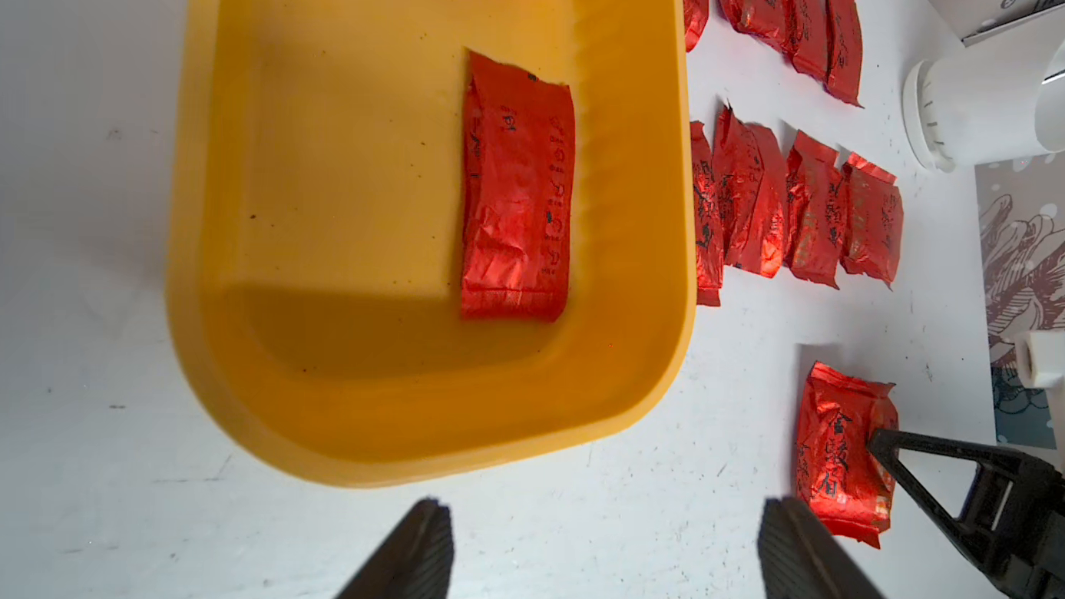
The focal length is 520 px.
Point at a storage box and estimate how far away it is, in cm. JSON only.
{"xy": [329, 173], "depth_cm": 18.5}
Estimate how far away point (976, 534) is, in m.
0.284
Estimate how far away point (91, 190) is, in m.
0.147
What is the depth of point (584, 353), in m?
0.220
